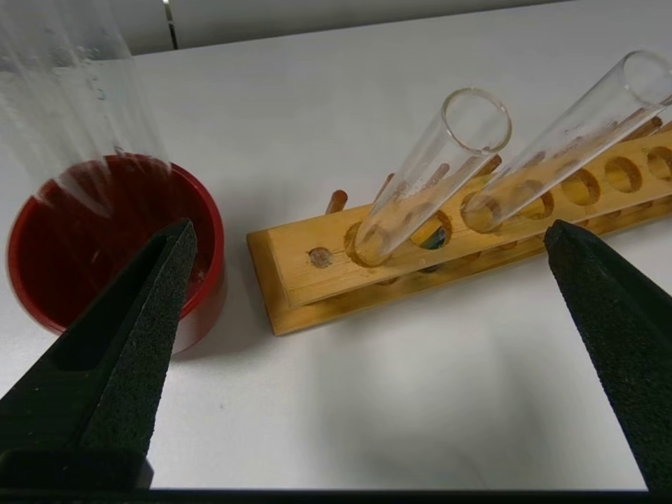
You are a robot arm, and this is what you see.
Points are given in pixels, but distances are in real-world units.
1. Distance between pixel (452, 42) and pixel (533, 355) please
Looks like 253mm.
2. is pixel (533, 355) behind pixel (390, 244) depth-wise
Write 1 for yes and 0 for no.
1
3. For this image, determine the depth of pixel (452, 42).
Around 368mm.
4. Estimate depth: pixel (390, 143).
Somewhere near 324mm.
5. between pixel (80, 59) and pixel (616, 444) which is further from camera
Pixel (616, 444) is deeper.
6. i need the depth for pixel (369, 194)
I'd say 307mm.
